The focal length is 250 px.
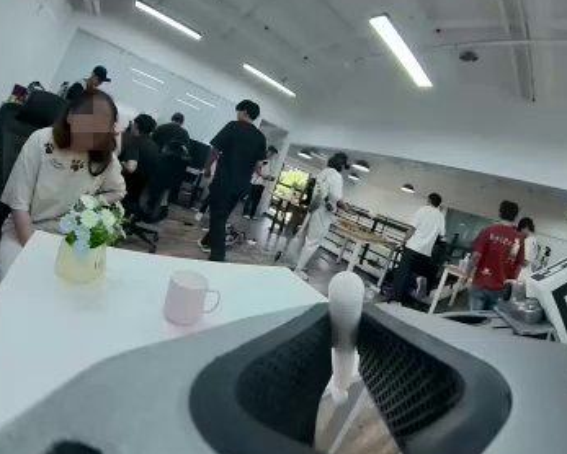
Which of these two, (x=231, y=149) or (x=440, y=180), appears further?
(x=440, y=180)

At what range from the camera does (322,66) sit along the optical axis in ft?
14.977

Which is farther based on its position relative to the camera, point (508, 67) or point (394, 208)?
point (394, 208)

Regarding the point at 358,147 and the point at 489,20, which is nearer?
the point at 489,20

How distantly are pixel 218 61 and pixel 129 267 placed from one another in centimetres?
558.6

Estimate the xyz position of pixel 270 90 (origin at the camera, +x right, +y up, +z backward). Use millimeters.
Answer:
(-435, 3318, -5568)

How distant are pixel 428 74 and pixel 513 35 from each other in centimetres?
112.5

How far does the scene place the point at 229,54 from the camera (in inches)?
188.25

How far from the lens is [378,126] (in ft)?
13.330

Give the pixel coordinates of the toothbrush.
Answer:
(342, 329)

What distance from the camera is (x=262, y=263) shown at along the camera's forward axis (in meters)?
3.238

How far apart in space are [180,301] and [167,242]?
8.603ft

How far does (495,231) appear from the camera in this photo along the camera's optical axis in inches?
61.87

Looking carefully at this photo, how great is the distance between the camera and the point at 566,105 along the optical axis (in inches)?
66.72

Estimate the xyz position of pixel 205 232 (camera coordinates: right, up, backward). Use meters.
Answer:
(-1.146, -0.096, -3.687)

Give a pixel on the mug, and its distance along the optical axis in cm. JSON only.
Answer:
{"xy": [190, 296], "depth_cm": 50.7}

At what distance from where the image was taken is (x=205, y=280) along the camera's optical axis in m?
0.555

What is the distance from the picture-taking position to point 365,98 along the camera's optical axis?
4.343 m

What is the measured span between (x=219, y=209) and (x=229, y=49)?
4.385m
